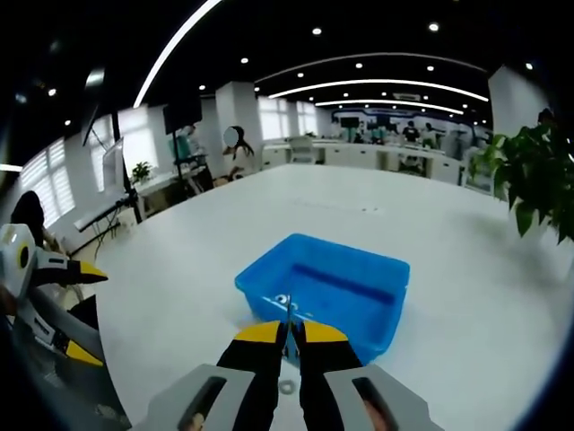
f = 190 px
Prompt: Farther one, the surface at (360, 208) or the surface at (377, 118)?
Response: The surface at (377, 118) is more distant.

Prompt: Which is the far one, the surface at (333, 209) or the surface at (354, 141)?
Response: The surface at (354, 141) is more distant.

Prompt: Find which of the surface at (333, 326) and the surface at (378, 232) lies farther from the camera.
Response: My answer is the surface at (378, 232).

